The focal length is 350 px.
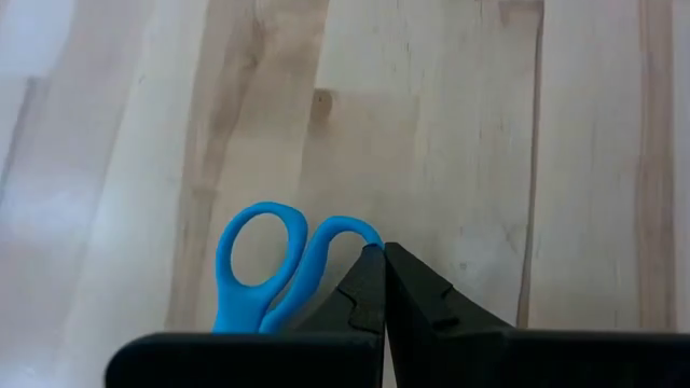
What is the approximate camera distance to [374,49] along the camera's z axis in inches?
5.73

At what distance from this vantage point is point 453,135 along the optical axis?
133mm

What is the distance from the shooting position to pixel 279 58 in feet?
0.50

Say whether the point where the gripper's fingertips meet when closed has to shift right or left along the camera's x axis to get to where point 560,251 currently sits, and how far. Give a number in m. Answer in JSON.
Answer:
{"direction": "right", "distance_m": 0.063}

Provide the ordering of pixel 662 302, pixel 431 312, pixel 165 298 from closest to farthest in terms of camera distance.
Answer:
pixel 431 312 < pixel 662 302 < pixel 165 298

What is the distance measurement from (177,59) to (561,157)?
167mm

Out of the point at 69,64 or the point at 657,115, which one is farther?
the point at 69,64

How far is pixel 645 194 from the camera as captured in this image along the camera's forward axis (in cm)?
11.8

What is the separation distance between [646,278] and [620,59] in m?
0.08

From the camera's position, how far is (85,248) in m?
0.15

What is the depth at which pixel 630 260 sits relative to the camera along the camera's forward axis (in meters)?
0.12

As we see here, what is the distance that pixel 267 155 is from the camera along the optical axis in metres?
0.14

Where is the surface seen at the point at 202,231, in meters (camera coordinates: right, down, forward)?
(-0.059, 0.014, 0.142)

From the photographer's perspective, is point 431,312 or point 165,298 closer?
point 431,312

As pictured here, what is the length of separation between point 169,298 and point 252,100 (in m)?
0.09

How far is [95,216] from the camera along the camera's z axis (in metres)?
0.15

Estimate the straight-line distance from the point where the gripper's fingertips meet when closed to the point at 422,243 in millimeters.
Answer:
24

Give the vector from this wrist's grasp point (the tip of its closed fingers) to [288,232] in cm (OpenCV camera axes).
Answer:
(-3.2, -0.6, 1.9)

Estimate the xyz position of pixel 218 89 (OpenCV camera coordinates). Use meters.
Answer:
(-0.057, -0.048, 0.154)

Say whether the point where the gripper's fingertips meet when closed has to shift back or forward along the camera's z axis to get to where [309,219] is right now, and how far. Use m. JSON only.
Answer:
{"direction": "forward", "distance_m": 0.026}

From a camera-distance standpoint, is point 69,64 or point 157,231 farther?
point 69,64

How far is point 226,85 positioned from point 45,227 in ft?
0.34

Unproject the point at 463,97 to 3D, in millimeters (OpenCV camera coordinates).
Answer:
(45, -39, 136)

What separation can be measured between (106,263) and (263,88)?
0.326 ft

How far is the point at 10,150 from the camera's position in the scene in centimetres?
16.5

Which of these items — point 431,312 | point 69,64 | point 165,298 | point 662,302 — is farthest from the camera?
point 69,64

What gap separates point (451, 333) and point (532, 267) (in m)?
0.08
